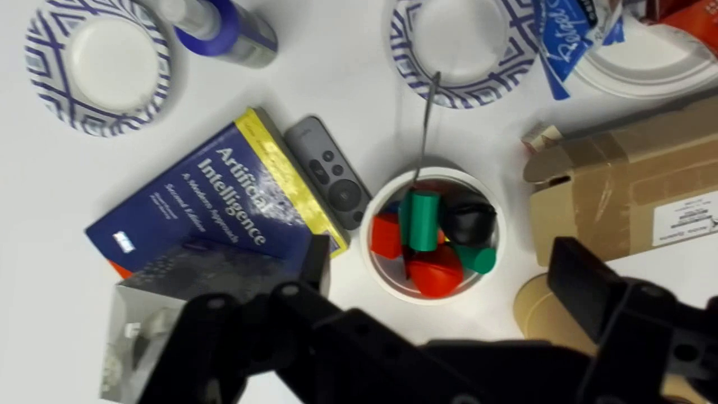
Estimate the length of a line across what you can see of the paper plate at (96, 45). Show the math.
Actual size ~ 15.2 cm
Edges: (27, 68), (169, 68)
Size in pixels = 169 - 27 = 142 px
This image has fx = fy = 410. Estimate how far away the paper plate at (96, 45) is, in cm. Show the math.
Depth = focal length * actual size / size in pixels = 410 * 15.2 / 142 = 43.9 cm
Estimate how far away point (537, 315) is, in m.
0.473
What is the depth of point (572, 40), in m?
0.365
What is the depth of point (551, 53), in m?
0.373
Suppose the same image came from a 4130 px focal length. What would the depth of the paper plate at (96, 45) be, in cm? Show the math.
Depth = focal length * actual size / size in pixels = 4130 * 15.2 / 142 = 442.1 cm
